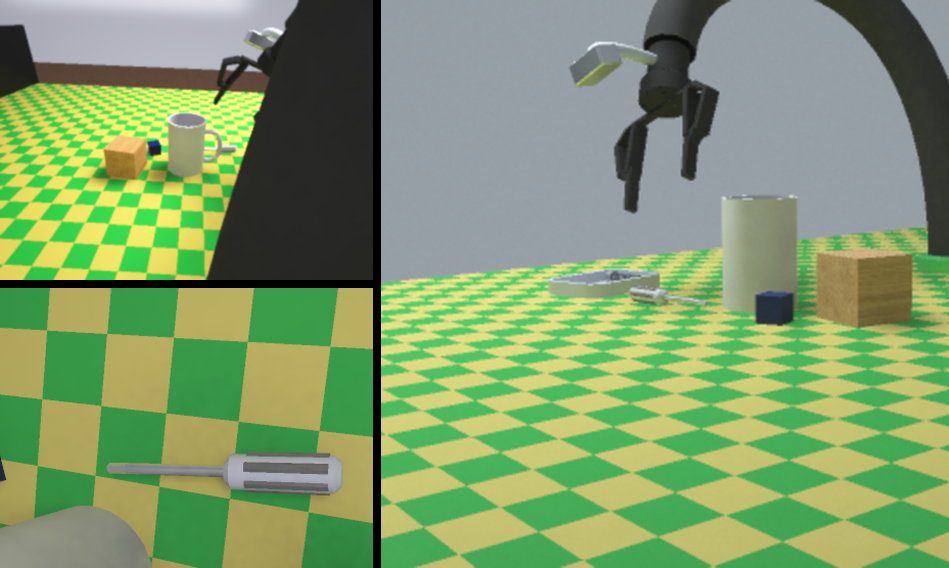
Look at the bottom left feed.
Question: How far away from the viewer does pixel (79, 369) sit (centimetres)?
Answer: about 27.2 cm

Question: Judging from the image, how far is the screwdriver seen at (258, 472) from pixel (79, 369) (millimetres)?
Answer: about 112 mm

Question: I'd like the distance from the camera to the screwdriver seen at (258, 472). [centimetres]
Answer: about 22.3 cm

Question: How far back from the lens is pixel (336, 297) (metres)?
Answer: about 0.227 m

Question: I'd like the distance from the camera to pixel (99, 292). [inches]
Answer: about 10.5 in

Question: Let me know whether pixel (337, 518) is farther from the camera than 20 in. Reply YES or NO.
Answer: NO

